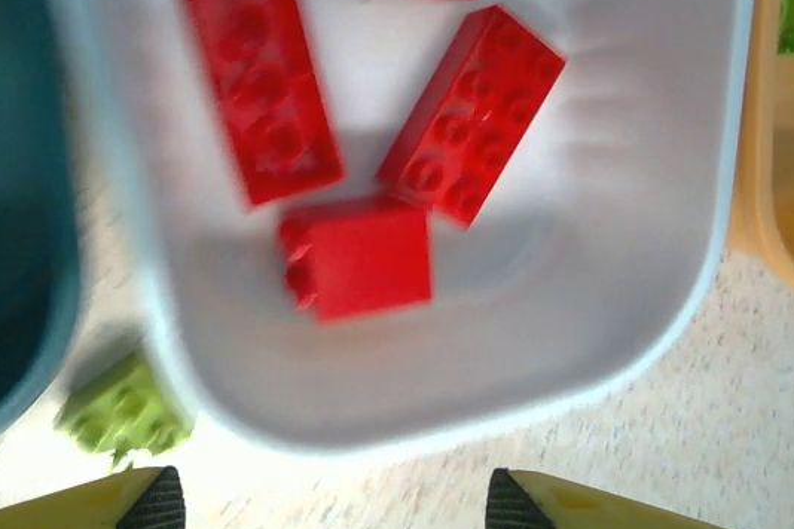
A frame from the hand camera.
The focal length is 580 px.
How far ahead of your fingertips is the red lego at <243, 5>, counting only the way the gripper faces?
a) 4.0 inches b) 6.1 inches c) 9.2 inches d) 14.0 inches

a

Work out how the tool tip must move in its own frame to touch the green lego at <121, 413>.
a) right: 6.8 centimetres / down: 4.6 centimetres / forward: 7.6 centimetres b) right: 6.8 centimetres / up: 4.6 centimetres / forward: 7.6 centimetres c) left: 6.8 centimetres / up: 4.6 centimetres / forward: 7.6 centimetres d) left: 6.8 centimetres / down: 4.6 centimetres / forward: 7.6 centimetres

d

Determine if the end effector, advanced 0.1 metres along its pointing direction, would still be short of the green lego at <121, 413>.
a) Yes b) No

b

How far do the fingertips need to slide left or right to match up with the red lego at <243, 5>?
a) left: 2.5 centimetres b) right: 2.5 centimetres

a

